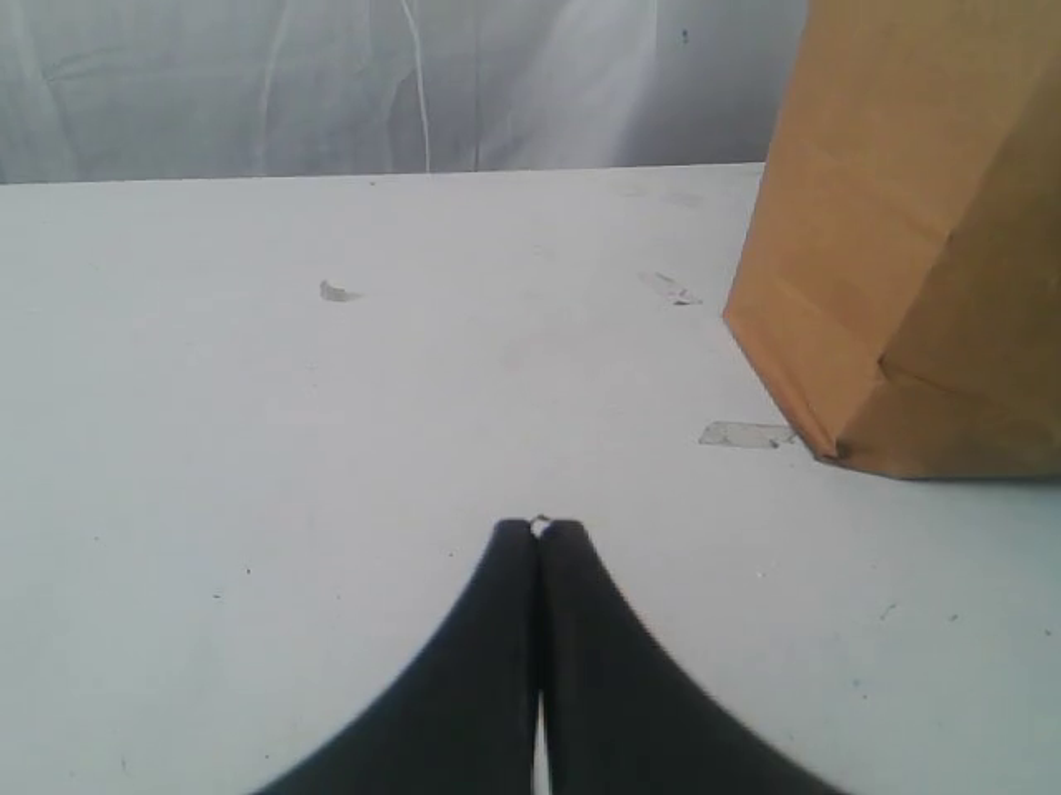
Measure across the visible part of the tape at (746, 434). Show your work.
Real size ≈ 4.9 cm
Edges: (703, 433), (798, 437)
Size in pixels = √((798 − 703)² + (437 − 433)²) = 95 px
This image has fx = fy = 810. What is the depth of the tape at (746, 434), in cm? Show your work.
Depth = focal length × real size / size in pixels = 810 × 4.9 / 95 = 41.8 cm
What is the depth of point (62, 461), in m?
0.375
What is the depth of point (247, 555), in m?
0.333
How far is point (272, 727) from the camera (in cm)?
27.1
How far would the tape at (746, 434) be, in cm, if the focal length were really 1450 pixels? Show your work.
Depth = focal length × real size / size in pixels = 1450 × 4.9 / 95 = 74.8 cm
